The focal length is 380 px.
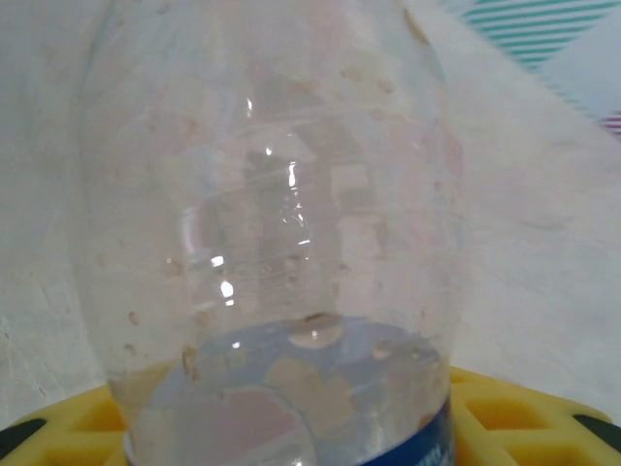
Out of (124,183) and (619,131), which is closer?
(124,183)

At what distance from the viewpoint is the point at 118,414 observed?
0.07 m

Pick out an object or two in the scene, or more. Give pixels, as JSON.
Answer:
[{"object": "clear plastic bottle", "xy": [280, 222]}]

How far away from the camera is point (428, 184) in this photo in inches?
10.63

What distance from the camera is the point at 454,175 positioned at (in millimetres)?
288

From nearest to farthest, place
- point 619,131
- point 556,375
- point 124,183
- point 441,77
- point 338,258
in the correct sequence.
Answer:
point 124,183 < point 338,258 < point 556,375 < point 441,77 < point 619,131

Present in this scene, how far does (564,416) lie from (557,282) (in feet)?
0.92

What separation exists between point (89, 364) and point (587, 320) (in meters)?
0.34

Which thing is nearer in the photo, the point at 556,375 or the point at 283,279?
the point at 283,279

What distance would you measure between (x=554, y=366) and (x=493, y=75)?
24.4cm

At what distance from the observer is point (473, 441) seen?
2.21 inches

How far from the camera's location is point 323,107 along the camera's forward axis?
0.843ft

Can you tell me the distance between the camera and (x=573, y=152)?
1.115 feet

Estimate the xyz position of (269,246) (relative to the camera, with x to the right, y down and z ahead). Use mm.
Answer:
(-21, 7, 223)

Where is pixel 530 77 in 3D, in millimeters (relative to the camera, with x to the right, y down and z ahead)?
(208, -145, 349)

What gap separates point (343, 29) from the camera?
282 millimetres

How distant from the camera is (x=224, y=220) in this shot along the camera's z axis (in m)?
0.22

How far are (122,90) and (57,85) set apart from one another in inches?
1.49
